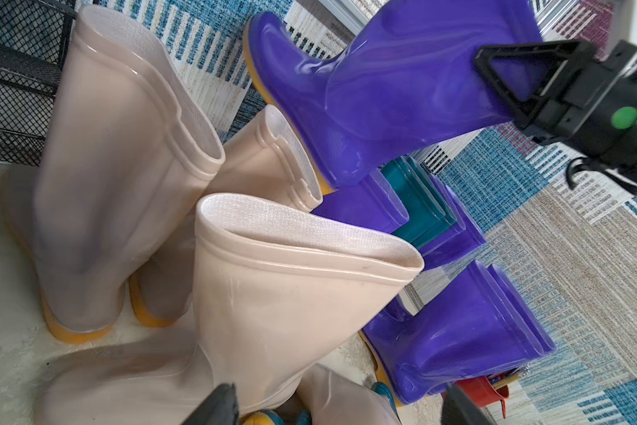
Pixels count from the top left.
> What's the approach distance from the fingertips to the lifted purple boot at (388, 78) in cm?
Around 28.5 cm.
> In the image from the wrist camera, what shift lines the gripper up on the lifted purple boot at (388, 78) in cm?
5.1 cm to the right and 9.3 cm up.
